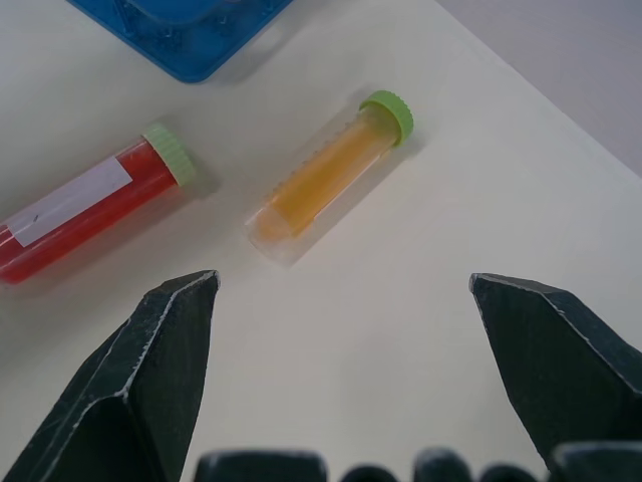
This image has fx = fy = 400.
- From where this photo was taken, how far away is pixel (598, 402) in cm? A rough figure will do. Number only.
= 6
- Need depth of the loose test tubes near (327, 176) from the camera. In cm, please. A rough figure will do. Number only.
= 23
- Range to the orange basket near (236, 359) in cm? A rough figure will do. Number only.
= No orange basket in this image.
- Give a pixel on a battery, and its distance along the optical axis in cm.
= No battery visible.
